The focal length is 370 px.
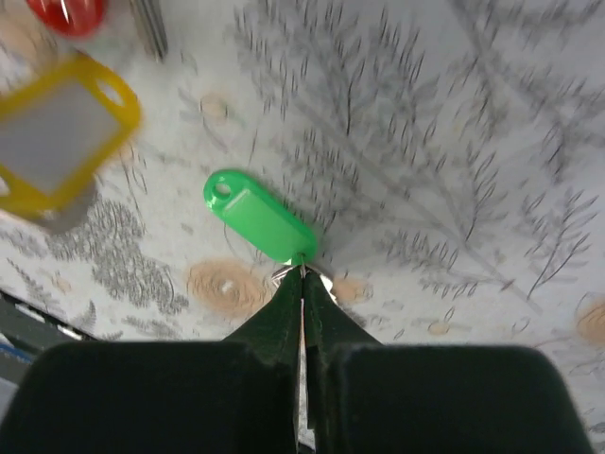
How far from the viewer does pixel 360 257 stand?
145 millimetres

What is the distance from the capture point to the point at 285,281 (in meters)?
0.127

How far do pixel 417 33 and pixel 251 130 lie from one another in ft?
0.176

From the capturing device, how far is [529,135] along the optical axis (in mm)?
103

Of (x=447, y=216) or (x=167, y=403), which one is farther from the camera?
(x=447, y=216)

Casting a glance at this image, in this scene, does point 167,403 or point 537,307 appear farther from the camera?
point 537,307

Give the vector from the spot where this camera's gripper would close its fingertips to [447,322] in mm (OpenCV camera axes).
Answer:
(64, 22, 15)

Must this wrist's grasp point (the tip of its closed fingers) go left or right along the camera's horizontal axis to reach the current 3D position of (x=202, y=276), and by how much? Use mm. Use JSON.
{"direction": "left", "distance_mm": 46}

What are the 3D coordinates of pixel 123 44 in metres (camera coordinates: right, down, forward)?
(-0.051, -0.053, 0.103)

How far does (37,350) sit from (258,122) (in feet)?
0.790

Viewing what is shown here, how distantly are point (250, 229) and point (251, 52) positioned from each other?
6.2cm

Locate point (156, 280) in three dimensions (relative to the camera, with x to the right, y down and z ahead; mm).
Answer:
(-71, 23, 175)

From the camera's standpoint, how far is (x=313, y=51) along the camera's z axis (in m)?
0.097

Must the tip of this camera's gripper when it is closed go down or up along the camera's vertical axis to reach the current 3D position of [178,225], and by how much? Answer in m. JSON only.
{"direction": "up", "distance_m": 0.021}

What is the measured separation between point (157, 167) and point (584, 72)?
0.129 metres

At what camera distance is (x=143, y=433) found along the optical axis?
1.16 inches

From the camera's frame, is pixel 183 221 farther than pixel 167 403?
Yes

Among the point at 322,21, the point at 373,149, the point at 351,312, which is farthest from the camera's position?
the point at 351,312

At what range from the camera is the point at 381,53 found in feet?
0.312

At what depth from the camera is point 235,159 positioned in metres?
0.123

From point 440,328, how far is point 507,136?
3.75 inches

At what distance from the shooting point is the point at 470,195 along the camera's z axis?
0.119 m

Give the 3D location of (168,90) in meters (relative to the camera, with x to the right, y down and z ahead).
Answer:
(-0.041, -0.042, 0.110)

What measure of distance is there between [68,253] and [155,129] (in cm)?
9.1

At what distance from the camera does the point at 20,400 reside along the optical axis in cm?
3.1

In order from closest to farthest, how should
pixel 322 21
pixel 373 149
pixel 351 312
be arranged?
1. pixel 322 21
2. pixel 373 149
3. pixel 351 312

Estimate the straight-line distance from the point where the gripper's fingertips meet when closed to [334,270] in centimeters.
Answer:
1.3
